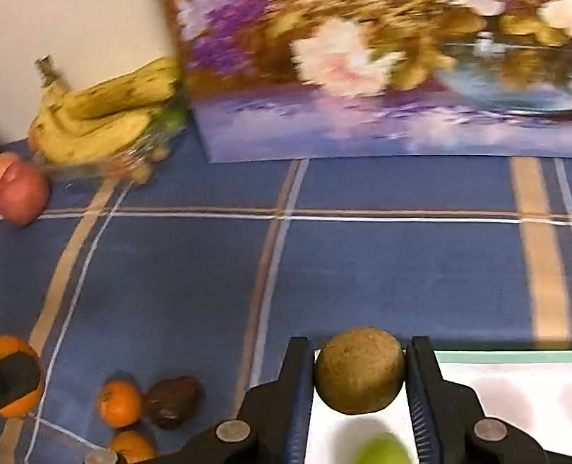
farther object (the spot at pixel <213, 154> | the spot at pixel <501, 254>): the spot at pixel <213, 154>
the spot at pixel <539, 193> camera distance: 31.8 cm
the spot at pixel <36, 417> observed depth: 32.3 cm
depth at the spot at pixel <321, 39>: 32.9 cm
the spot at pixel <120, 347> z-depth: 34.2 cm
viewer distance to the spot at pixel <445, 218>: 32.9 cm
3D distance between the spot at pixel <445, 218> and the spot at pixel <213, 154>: 24.0 cm
